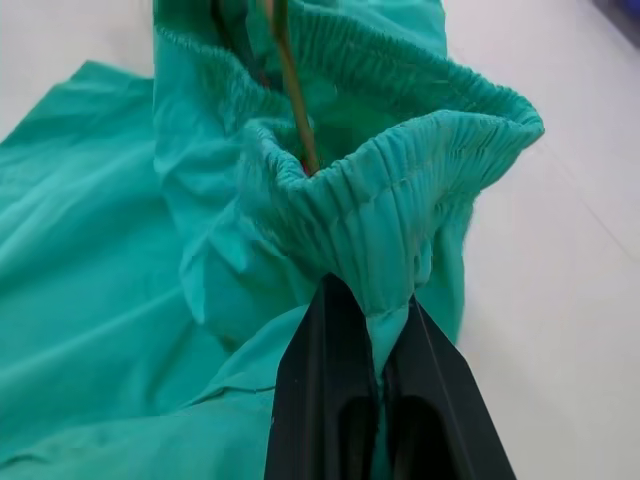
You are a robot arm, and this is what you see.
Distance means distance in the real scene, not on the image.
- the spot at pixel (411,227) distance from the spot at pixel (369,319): 1.7 cm
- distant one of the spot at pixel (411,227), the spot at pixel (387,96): the spot at pixel (387,96)
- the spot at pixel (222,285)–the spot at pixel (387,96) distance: 8.4 cm
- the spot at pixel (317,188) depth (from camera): 6.6 cm
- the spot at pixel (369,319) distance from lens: 6.8 cm
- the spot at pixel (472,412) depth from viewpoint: 6.0 cm
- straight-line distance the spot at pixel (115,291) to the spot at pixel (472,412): 15.0 cm
